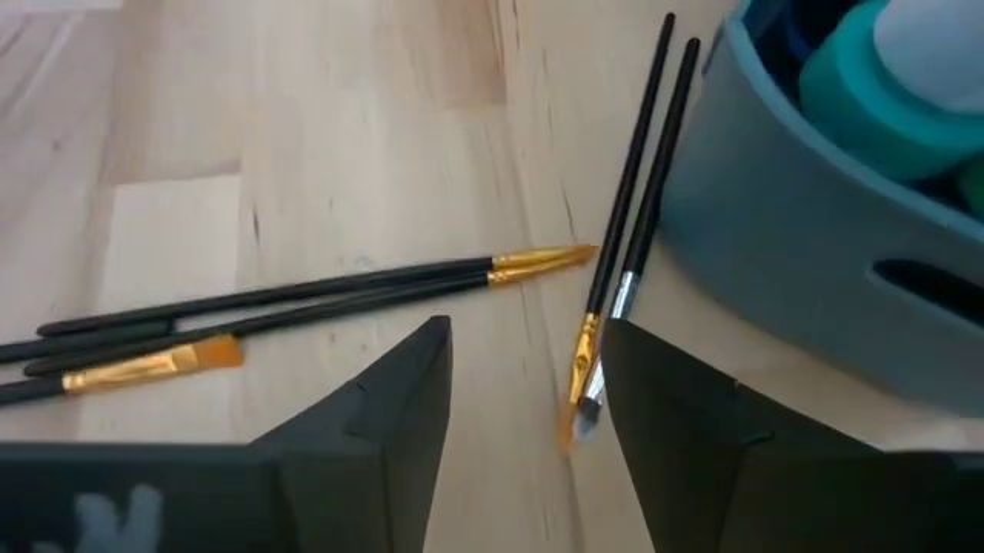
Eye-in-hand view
Does nudging the wood-handled brush @ (209, 354) on its left side, as the camera sees it, move it farther or closer, relative to the silver ferrule @ (631, 278)?
=> closer
In the camera image, which way should you not move to go from the dark handle @ (39, 389) toward the wood-handled brush @ (209, 354), left or right?
=> left
Viewed upside down, would the silver ferrule @ (631, 278) look higher in the photo than the dark handle @ (39, 389)?
=> no
Turning the picture a quarter turn clockwise, is the dark handle @ (39, 389) then below or above the silver ferrule @ (631, 278)?
=> above
